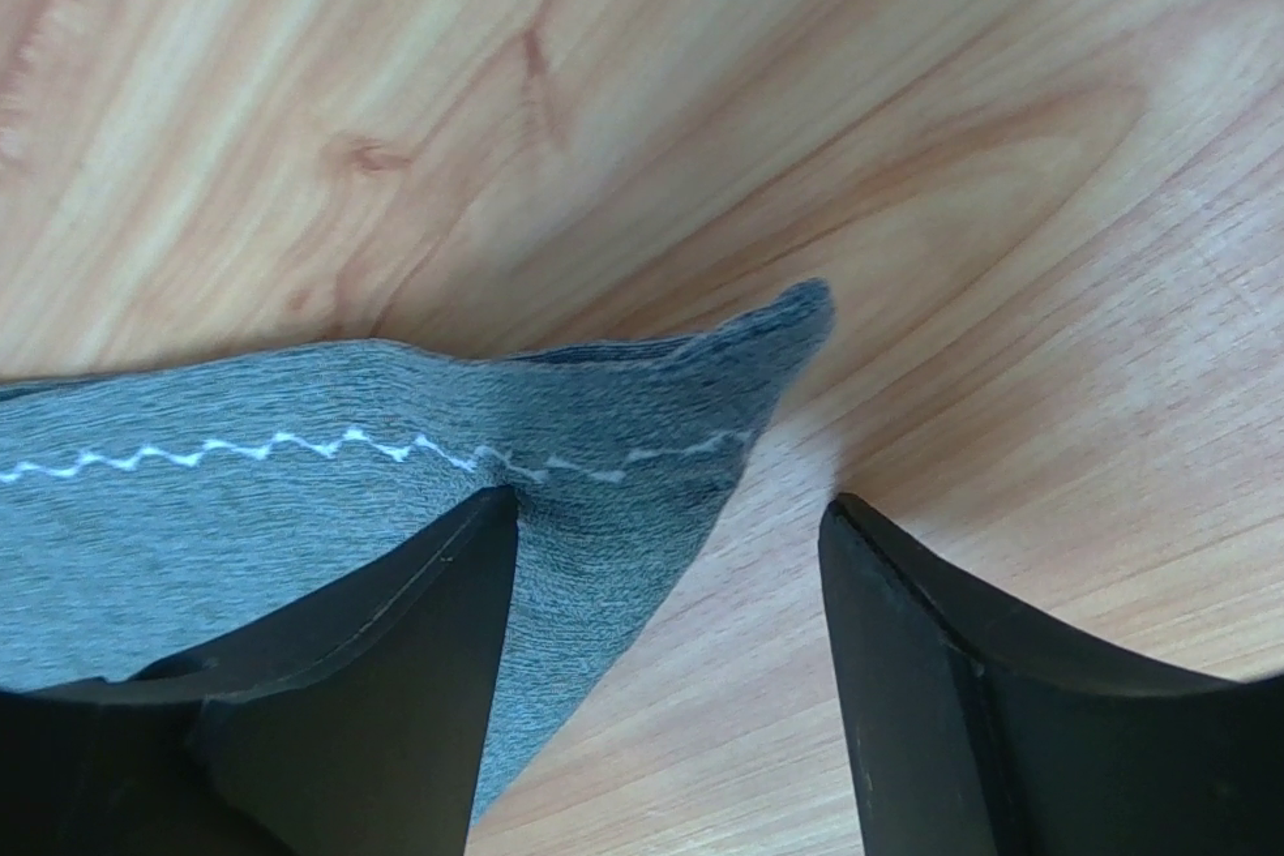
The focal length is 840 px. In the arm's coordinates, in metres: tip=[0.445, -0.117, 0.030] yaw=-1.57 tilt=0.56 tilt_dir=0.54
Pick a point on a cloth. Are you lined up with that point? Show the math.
Cloth: pixel (88, 518)
Where the gripper would land: (663, 509)
Error right in the picture ≈ -0.164 m
Error up in the picture ≈ -0.036 m
Picture right, in the arm's axes = (cos(yaw), sin(yaw)) = (cos(-1.57), sin(-1.57)) = (0.001, -1.000)
Picture up, in the arm's axes = (-sin(yaw), cos(yaw)) = (1.000, 0.001)
Move = error right × picture right + error up × picture up = -0.164 × (0.001, -1.000) + (-0.036) × (1.000, 0.001) = (-0.036, 0.164) m
Goal = tip + move = (0.445, -0.117) + (-0.036, 0.164) = (0.409, 0.047) m
Distance to move = √((-0.036)² + 0.164²) = 0.168 m
Lined up (within 0.02 m)? 0.168 ≥ 0.02, so no
